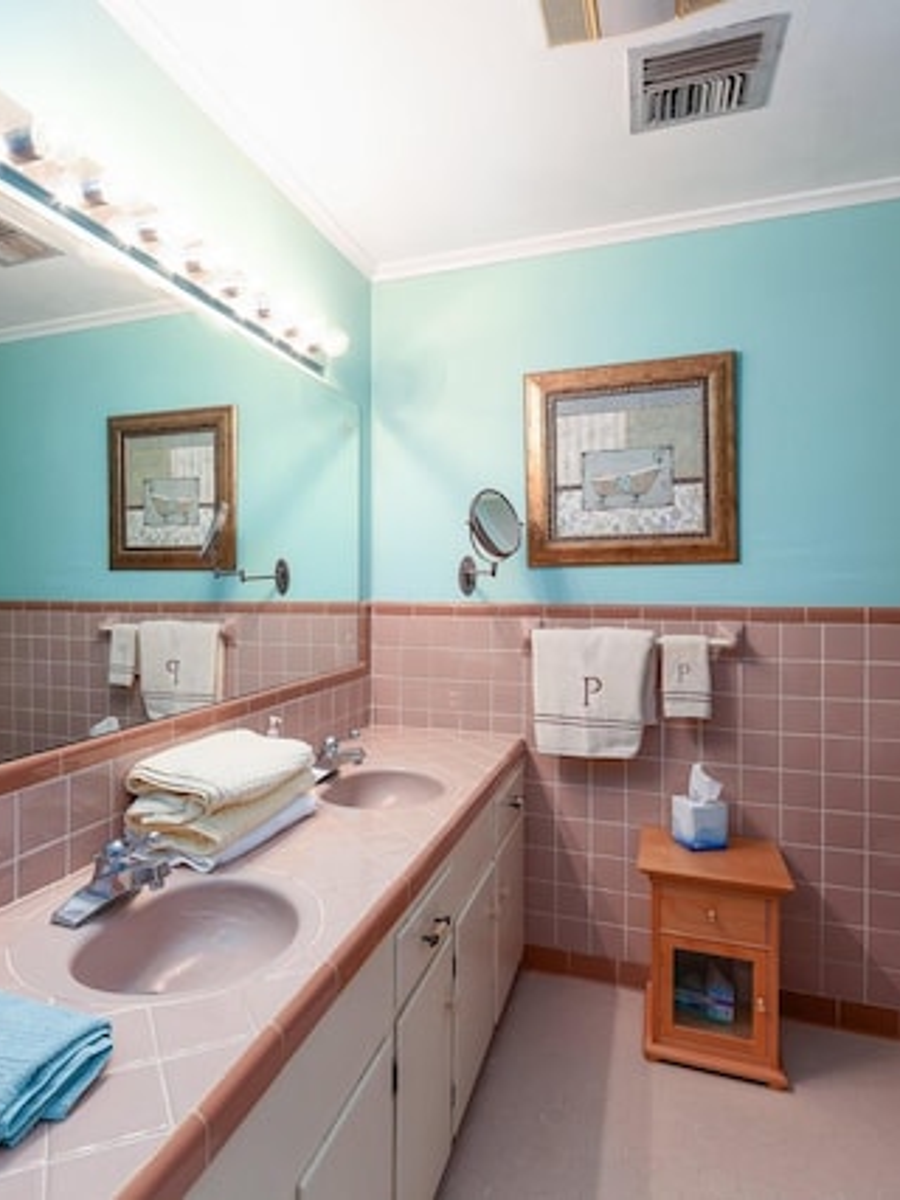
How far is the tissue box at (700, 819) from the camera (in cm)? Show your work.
Opposite edges: (671, 823), (729, 823)
Actual size: about 16.5 cm
Size in pixels = 729 - 671 = 58 px
Focal length: about 710 px
Depth = focal length * actual size / size in pixels = 710 * 16.5 / 58 = 202.0 cm
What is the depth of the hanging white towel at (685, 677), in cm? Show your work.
Opposite edges: (685, 634), (686, 720)
Actual size: about 24.8 cm
Size in pixels = sqrt((686 - 685)^2 + (720 - 634)^2) = 86 px
Depth = focal length * actual size / size in pixels = 710 * 24.8 / 86 = 204.7 cm
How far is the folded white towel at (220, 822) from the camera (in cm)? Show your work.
Opposite edges: (123, 818), (311, 790)
Actual size: about 33.3 cm
Size in pixels = sqrt((311 - 123)^2 + (818 - 790)^2) = 190 px
Depth = focal length * actual size / size in pixels = 710 * 33.3 / 190 = 124.4 cm
